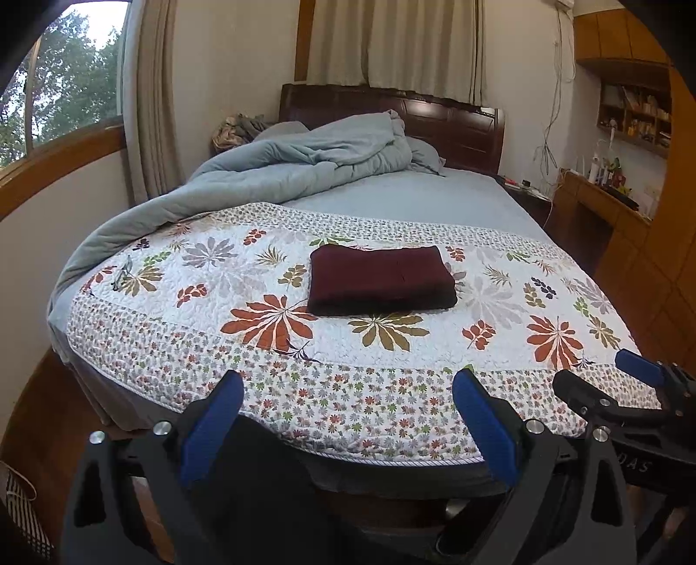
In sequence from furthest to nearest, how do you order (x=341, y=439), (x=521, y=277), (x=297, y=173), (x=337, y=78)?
(x=337, y=78)
(x=297, y=173)
(x=521, y=277)
(x=341, y=439)

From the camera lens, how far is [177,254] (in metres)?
0.634

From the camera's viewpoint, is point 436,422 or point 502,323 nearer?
point 436,422

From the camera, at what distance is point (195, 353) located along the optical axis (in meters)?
0.403

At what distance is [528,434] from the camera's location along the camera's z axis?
0.066 metres

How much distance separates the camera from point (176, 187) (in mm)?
1310

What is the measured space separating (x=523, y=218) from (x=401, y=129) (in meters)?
0.931

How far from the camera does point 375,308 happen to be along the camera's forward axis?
1.692ft

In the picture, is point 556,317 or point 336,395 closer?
point 336,395

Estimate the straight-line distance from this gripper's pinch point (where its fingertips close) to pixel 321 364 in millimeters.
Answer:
305

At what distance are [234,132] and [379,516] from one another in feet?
8.037

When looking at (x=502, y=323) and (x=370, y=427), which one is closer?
(x=370, y=427)

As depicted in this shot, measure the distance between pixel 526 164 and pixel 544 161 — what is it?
0.204m

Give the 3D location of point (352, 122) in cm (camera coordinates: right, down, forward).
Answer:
(3.2, -107.2, 140.1)

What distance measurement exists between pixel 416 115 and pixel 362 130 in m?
0.657

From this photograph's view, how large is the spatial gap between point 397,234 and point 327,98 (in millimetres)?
1605

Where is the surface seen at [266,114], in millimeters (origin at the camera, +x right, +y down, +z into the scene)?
(-684, -1542, 1822)

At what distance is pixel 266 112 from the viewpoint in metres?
1.805

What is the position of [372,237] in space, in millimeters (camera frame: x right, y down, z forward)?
(78, -181, 815)

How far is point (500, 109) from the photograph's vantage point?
4.839 ft

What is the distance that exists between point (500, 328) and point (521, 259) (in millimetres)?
385

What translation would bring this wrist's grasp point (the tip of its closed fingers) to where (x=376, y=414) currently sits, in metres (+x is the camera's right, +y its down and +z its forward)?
(0.043, 0.138, 0.234)

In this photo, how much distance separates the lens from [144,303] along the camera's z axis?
1.540 ft

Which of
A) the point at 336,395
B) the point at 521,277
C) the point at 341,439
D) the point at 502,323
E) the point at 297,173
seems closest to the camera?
the point at 341,439

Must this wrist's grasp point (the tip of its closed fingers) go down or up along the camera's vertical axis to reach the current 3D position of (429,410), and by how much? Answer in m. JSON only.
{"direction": "down", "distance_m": 0.138}

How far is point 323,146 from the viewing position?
120.6cm

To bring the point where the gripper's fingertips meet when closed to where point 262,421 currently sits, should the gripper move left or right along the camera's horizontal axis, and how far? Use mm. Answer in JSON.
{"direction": "left", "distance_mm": 125}
